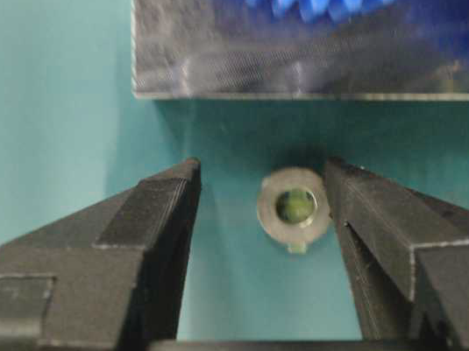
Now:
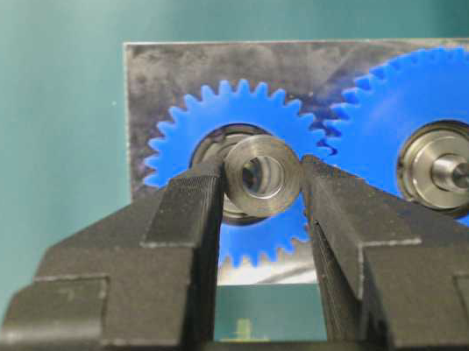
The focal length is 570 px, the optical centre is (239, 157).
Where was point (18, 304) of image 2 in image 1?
on the gripper
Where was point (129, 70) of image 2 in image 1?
out of view
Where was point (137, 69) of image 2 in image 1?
out of view
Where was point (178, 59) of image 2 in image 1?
out of view
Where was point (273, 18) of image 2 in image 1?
out of view
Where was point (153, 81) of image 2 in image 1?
out of view
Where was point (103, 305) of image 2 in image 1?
on the gripper
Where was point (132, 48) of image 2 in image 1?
out of view
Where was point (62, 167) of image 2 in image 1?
out of view
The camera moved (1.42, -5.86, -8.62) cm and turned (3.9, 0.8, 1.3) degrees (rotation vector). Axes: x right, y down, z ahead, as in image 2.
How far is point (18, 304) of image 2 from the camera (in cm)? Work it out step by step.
Same point in image 1: it moves with the camera, so can't triangulate
Estimated depth: about 7.5 cm
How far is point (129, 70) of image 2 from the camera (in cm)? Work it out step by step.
Same point in image 1: out of view, so can't triangulate
Estimated depth: about 22.7 cm
